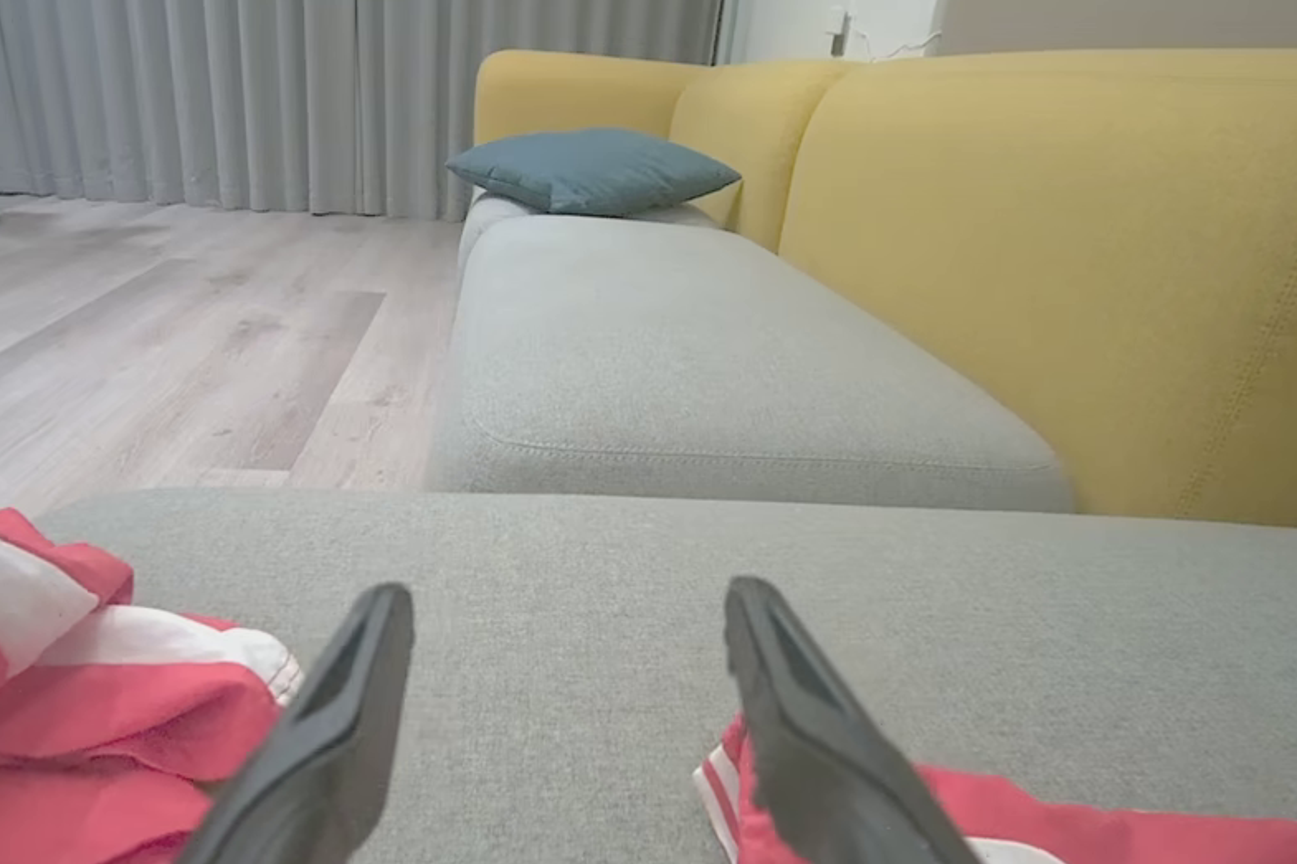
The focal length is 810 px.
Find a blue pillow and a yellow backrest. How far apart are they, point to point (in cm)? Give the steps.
Blue pillow: at (589, 172), depth ~ 162.3 cm
Yellow backrest: at (1249, 255), depth ~ 59.2 cm
Offset across the image ~ 70.2 cm
Depth offset = 162.3 - 59.2 = 103.1 cm
Distance = sqrt(offset across the image**2 + depth offset**2) = sqrt(70.2**2 + 103.1**2) = 124.7 cm
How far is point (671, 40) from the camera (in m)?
3.358
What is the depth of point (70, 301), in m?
2.060
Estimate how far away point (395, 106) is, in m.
3.400
